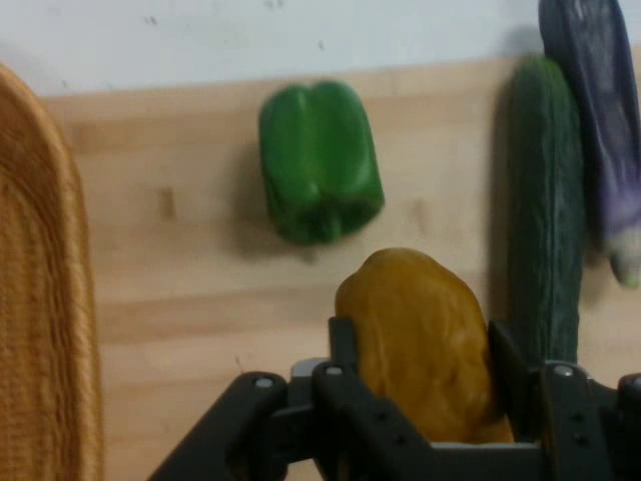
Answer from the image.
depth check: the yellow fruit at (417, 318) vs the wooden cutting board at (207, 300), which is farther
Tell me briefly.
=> The wooden cutting board is farther.
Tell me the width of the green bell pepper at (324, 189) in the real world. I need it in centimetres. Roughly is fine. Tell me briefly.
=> I'd say 6 cm.
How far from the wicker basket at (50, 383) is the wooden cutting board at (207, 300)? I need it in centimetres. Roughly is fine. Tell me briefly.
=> roughly 10 cm
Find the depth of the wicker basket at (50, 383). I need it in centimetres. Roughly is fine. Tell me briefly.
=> 34 cm or so.
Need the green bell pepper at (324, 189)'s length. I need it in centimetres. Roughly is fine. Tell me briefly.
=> About 9 cm.
